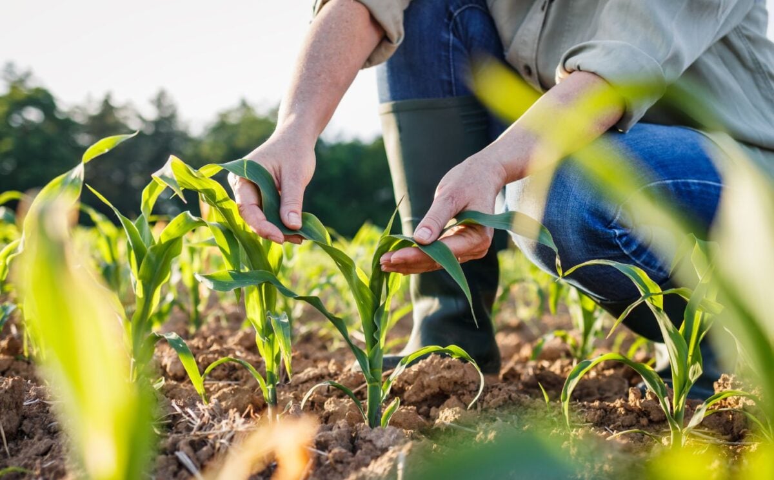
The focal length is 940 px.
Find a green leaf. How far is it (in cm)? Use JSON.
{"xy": [270, 278], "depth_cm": 88.4}
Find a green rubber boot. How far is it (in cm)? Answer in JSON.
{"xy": [416, 185], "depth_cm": 124.4}
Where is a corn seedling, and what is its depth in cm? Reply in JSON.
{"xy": [364, 287], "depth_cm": 89.1}
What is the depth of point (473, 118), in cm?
126.5
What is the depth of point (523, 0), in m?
1.245
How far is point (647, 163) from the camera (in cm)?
105.6
